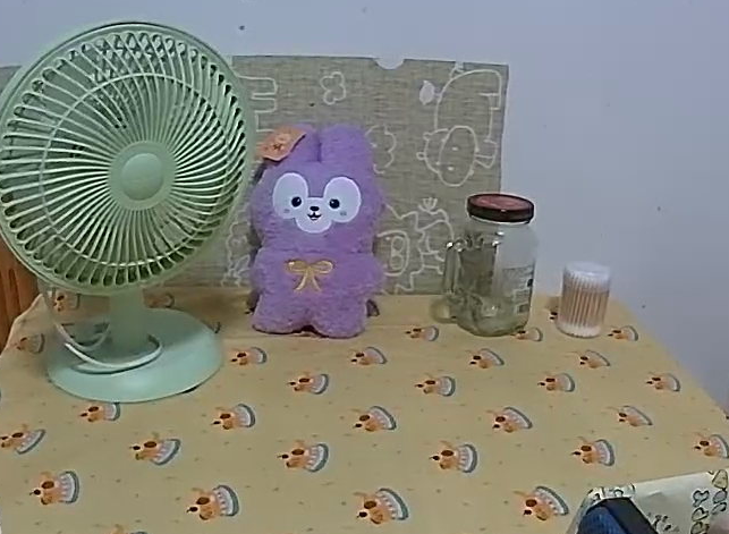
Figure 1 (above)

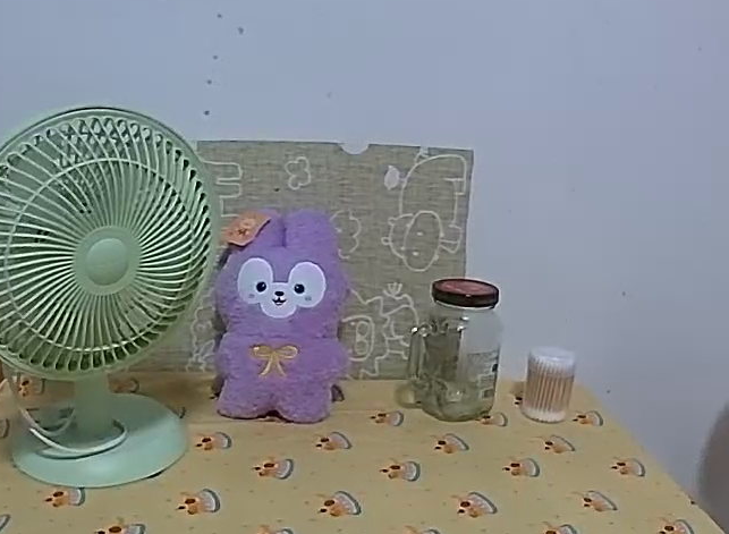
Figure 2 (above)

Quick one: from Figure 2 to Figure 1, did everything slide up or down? Up
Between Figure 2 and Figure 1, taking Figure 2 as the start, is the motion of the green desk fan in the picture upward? Yes
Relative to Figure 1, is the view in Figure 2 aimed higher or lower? Higher
